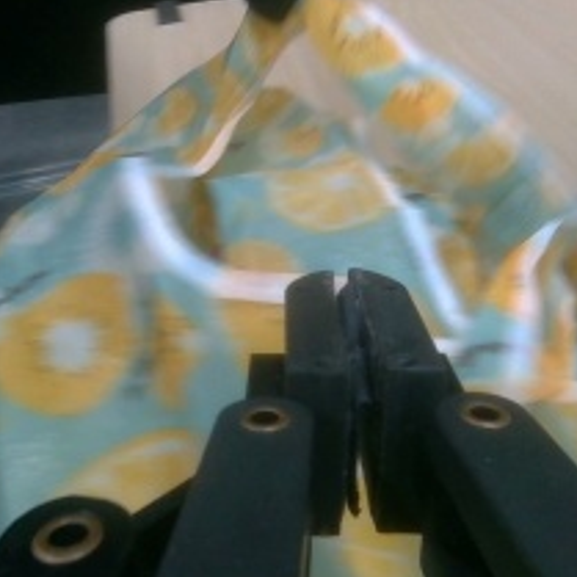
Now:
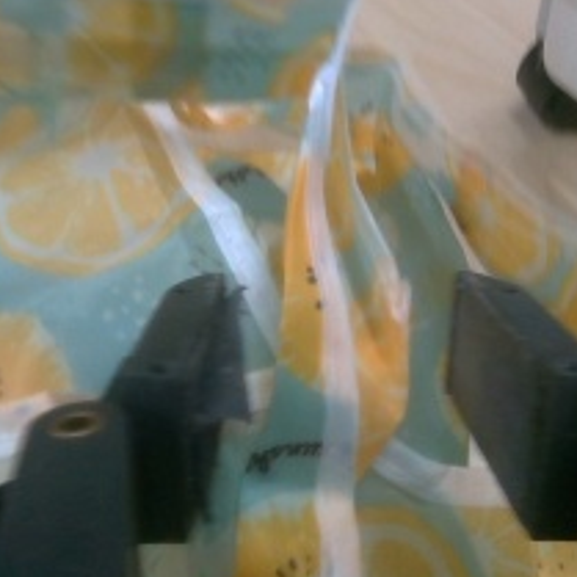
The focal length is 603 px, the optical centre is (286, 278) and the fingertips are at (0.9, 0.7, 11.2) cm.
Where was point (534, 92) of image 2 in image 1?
out of view
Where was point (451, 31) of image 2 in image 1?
[541, 131]
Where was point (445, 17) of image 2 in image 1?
[538, 119]
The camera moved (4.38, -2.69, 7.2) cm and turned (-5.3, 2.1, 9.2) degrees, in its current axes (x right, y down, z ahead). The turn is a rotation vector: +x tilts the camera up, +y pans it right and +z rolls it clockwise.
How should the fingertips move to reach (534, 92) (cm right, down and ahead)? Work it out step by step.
Match in image 1: out of view, so can't triangulate
Estimated depth ~ 24.2 cm
Right of the camera = (x - centre x) * depth / focal length = (534 - 286) * 24.2 / 603 = 10.0 cm
Down from the camera = (y - centre y) * depth / focal length = (92 - 278) * 24.2 / 603 = -7.5 cm
Offset = (right, down, depth) - fingertips = (10.0, -7.5, 24.2) - (0.9, 0.7, 11.2) = (9.1, -8.2, 13.0) cm
Between the fingers? no
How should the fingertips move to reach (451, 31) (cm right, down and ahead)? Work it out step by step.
Match in image 1: (541, 131)
Lens distortion: small
Without the rotation = (541, 131) rotated by (5.3, -2.1, -9.2) degrees = (491, 35)
Disparity in x = 491 - 451 = 40 px
Pixels from centre = 491 - 286 = 205 px
Depth = (focal length * move right - pixels from centre * move ahead) / disparity = (603 * 4.38 - 205 * 7.2) / 40 = (2641.14 - 1476) / 40 = 1165.14 / 40 = 29.1 cm
Right of the camera = (x - centre x) * depth / focal length = (451 - 286) * 29.1 / 603 = 8.0 cm
Down from the camera = (y - centre y) * depth / focal length = (31 - 278) * 29.1 / 603 = -11.9 cm
Offset = (right, down, depth) - fingertips = (8.0, -11.9, 29.1) - (0.9, 0.7, 11.2) = (7.1, -12.6, 17.9) cm
Between the fingers? no
